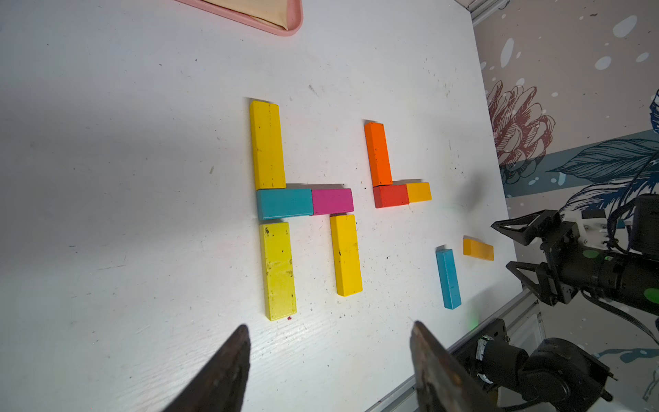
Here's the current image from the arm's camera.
forward end effector travel left to the built letter @ (285, 204):
156mm
lateral correction for the built letter @ (285, 204):
left: 45mm
